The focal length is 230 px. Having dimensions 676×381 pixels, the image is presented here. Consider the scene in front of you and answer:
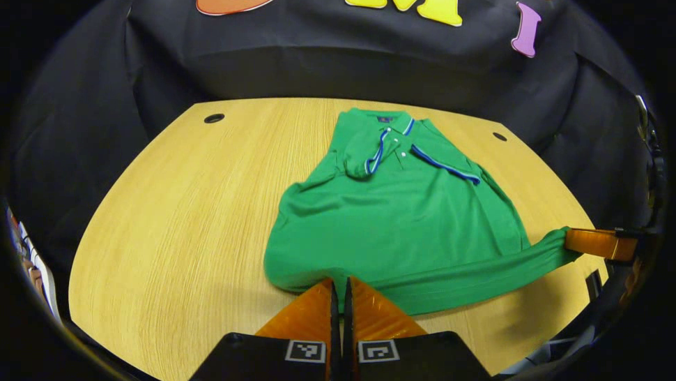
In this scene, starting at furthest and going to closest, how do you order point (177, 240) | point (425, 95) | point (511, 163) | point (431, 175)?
point (425, 95) > point (511, 163) > point (431, 175) > point (177, 240)

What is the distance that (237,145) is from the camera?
36.9 centimetres

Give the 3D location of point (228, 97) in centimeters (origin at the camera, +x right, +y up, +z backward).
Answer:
(-32.1, 30.8, -54.3)

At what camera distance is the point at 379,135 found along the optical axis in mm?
405

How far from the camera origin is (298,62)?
0.481 m

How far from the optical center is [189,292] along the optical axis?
17.2 cm

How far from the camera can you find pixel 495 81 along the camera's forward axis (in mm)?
510

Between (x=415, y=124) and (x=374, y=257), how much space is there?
38.1 centimetres

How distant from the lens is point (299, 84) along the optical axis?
53.9 centimetres

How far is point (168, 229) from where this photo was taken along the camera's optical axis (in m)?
0.224

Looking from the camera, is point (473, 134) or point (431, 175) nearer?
point (431, 175)

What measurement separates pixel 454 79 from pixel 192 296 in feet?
2.576

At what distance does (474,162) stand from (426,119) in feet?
0.555

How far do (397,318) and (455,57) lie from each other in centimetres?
69.4

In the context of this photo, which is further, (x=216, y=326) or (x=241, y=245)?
(x=241, y=245)

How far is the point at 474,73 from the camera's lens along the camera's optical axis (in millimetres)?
492

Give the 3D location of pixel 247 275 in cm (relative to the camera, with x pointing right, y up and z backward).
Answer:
(-9.3, -9.8, -19.9)

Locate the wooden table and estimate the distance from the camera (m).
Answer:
(177, 215), 0.241 m
